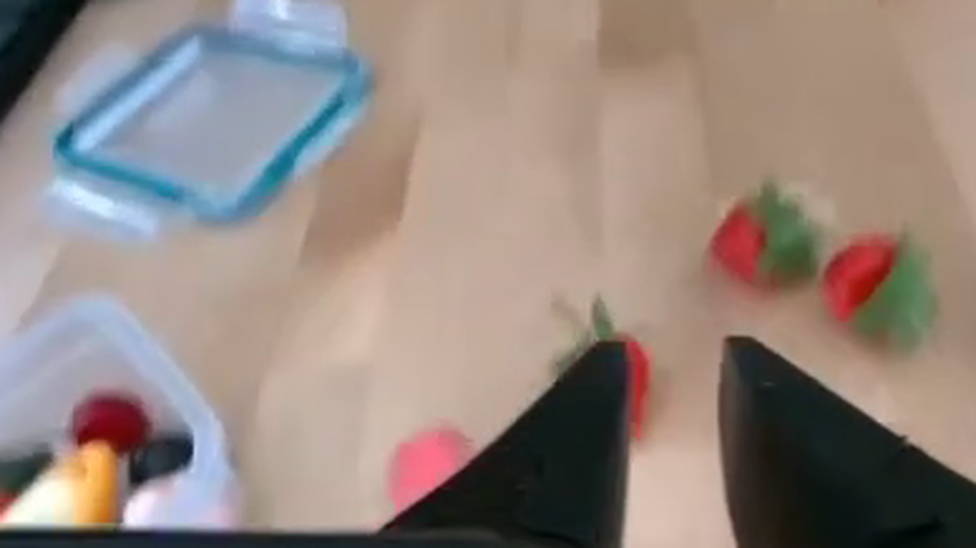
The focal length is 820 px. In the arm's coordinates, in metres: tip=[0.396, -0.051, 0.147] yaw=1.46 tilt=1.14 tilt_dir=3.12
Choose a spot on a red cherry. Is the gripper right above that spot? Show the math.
Red cherry: pixel (106, 418)
Where the gripper would land: below the image
Offset right in the image ≈ -0.222 m
Offset up in the image ≈ 0.098 m
Image right, in the arm's axes = (cos(yaw), sin(yaw)) = (cos(1.46), sin(1.46)) = (0.111, 0.994)
Image up, in the arm's axes = (-sin(yaw), cos(yaw)) = (-0.994, 0.111)
Move = offset right × image right + offset up × image up = -0.222 × (0.111, 0.994) + 0.098 × (-0.994, 0.111) = (-0.122, -0.210) m
New position = tip + move = (0.396, -0.051) + (-0.122, -0.210) = (0.274, -0.261) m
Distance to move = √((-0.122)² + (-0.210)²) = 0.243 m
Lined up (within 0.02 m)? 0.243 ≥ 0.02, so no
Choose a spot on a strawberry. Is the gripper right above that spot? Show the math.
Strawberry: pixel (879, 272)
Where the gripper would land: below the image
Offset right in the image ≈ 0.056 m
Offset up in the image ≈ 0.115 m
Image right, in the arm's axes = (cos(yaw), sin(yaw)) = (cos(1.46), sin(1.46)) = (0.111, 0.994)
Image up, in the arm's axes = (-sin(yaw), cos(yaw)) = (-0.994, 0.111)
Move = offset right × image right + offset up × image up = 0.056 × (0.111, 0.994) + 0.115 × (-0.994, 0.111) = (-0.108, 0.068) m
New position = tip + move = (0.396, -0.051) + (-0.108, 0.068) = (0.288, 0.017) m
Distance to move = √((-0.108)² + 0.068²) = 0.128 m
Lined up (within 0.02 m)? 0.128 ≥ 0.02, so no
